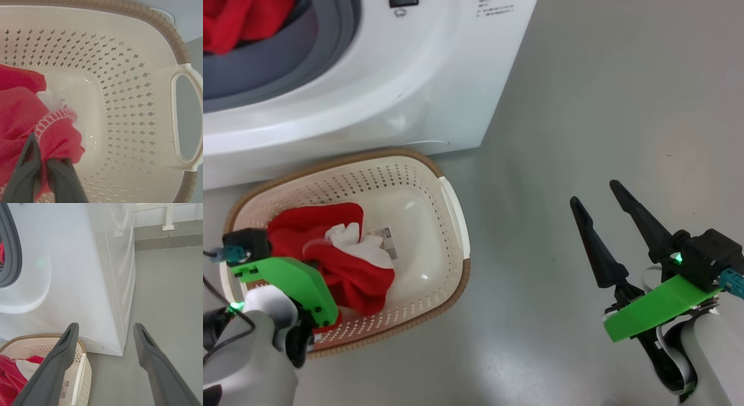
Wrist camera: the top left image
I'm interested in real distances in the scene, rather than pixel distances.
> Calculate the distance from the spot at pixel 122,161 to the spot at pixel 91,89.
99 mm
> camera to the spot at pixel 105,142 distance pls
266 mm
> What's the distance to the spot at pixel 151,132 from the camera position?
224 mm
